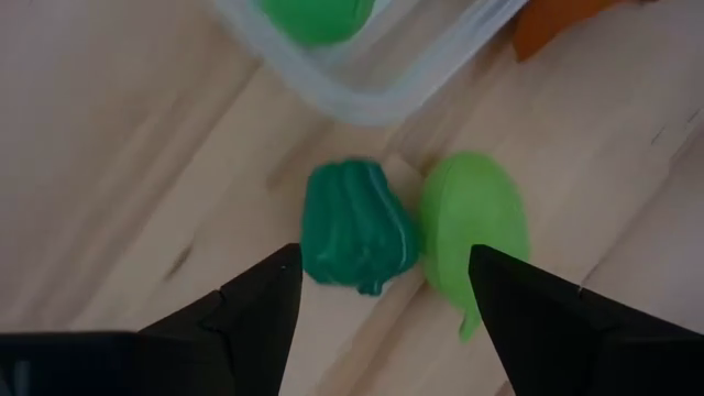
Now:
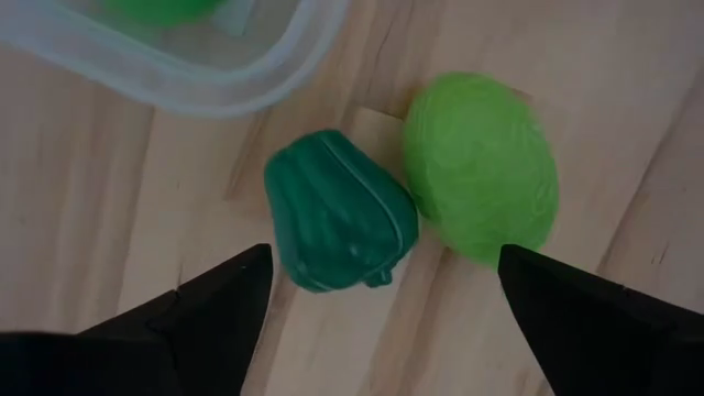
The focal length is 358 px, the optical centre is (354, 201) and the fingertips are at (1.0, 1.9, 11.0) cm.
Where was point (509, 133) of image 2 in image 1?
[505, 207]
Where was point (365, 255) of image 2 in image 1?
[374, 262]
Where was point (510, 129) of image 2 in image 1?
[506, 204]
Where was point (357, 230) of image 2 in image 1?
[375, 240]
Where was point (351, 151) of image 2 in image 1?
[387, 181]
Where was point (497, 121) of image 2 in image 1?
[499, 195]
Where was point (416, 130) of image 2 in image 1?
[438, 182]
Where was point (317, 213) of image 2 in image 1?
[348, 219]
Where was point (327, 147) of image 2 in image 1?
[369, 174]
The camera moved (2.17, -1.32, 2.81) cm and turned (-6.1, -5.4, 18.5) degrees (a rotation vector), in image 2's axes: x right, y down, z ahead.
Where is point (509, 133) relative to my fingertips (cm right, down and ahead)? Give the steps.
Same point in image 1: (505, 207)
Lens distortion: small
With the camera's turn undone = (505, 207) rotated by (6.1, 5.4, -18.5) degrees = (535, 112)
Disparity in x = 535 - 509 = 26 px
Pixels from centre = 535 - 354 = 181 px
Depth = (focal length × move right - pixels from centre × move ahead) / disparity = (358 × 2.17 - 181 × 2.81) / 26 = (776.86 - 508.61) / 26 = 268.25 / 26 = 10.3 cm
Right of the camera = (x - centre x) × depth / focal length = (509 - 354) × 10.3 / 358 = 4.5 cm
Down from the camera = (y - centre y) × depth / focal length = (133 - 201) × 10.3 / 358 = -2.0 cm
From the fingertips = (right, down, depth) - fingertips = (4.5, -2.0, 10.3) - (1.0, 1.9, 11.0) = (3.5, -3.9, -0.7) cm
Between the fingers? no
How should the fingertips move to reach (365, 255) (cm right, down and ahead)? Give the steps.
Same point in image 1: (374, 262)
Lens distortion: small
With the camera's turn undone = (374, 262) rotated by (6.1, 5.4, -18.5) degrees = (419, 210)
Disparity in x = 419 - 365 = 54 px
Pixels from centre = 419 - 354 = 65 px
Depth = (focal length × move right - pixels from centre × move ahead) / disparity = (358 × 2.17 - 65 × 2.81) / 54 = (776.86 - 182.65) / 54 = 594.21 / 54 = 11.0 cm
Right of the camera = (x - centre x) × depth / focal length = (365 - 354) × 11.0 / 358 = 0.3 cm
Down from the camera = (y - centre y) × depth / focal length = (255 - 201) × 11.0 / 358 = 1.7 cm
From the fingertips = (right, down, depth) - fingertips = (0.3, 1.7, 11.0) - (1.0, 1.9, 11.0) = (-0.7, -0.2, 0.0) cm
Between the fingers? yes
